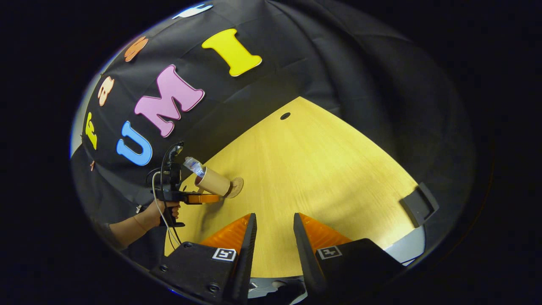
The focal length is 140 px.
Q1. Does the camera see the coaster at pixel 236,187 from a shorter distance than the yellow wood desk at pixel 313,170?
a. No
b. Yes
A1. a. No

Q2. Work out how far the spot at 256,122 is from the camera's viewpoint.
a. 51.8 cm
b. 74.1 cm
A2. b. 74.1 cm

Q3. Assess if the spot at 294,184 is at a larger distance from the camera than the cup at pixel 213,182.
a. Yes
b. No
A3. b. No

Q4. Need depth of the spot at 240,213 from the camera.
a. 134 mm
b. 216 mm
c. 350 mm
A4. c. 350 mm

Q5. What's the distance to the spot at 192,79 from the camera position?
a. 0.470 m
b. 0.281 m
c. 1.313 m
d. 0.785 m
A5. a. 0.470 m

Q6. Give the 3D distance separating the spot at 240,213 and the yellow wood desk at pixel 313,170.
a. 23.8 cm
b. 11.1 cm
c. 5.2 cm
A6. a. 23.8 cm

